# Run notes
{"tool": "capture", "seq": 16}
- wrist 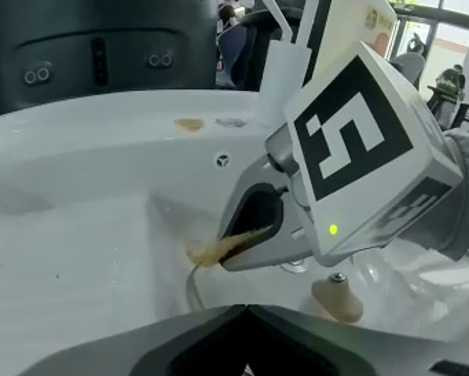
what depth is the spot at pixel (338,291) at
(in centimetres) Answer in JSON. {"result_cm": 25.1}
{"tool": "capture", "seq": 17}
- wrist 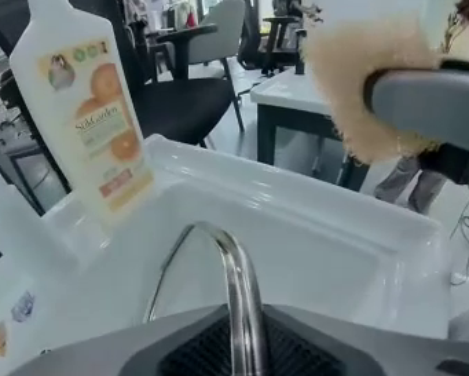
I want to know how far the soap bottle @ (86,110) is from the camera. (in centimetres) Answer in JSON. {"result_cm": 17.2}
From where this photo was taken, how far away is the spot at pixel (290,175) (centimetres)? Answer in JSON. {"result_cm": 26.5}
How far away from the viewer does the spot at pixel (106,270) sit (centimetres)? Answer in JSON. {"result_cm": 22.6}
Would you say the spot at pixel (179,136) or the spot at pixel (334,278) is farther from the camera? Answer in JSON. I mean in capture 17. {"result": "spot at pixel (179,136)"}
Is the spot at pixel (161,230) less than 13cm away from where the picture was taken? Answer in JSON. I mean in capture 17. {"result": false}
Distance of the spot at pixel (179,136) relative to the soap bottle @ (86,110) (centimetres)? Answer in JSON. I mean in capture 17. {"result_cm": 32.9}
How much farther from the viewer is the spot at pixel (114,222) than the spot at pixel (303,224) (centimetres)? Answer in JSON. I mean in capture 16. {"result_cm": 4.7}
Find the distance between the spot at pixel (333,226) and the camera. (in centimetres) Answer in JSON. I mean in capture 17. {"result_cm": 22.1}
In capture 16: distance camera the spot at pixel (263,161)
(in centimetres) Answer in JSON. {"result_cm": 18.0}
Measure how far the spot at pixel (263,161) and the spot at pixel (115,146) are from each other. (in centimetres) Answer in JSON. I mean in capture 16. {"result_cm": 15.6}
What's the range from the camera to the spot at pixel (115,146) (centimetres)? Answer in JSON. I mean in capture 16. {"result_cm": 20.7}
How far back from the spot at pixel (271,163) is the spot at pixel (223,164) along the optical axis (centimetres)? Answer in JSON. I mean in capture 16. {"result_cm": 9.8}
